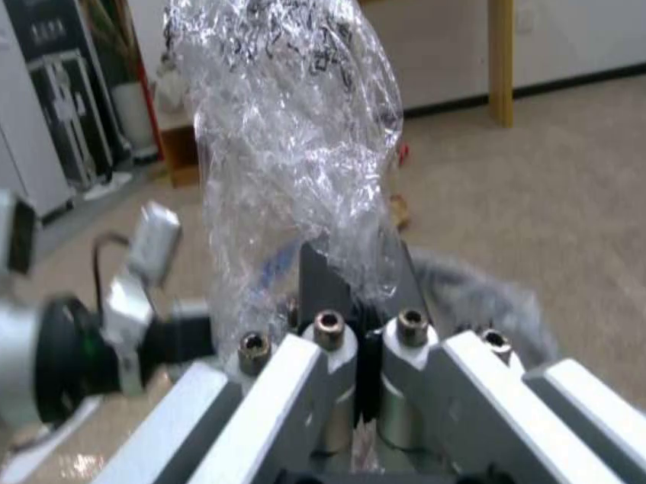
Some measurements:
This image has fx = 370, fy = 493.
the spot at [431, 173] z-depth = 5.2 feet
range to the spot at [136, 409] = 2.8 feet
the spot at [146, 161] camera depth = 9.8 feet
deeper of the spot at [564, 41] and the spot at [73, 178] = the spot at [73, 178]
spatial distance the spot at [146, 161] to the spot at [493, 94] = 8.4 feet
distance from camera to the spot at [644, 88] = 6.1 feet
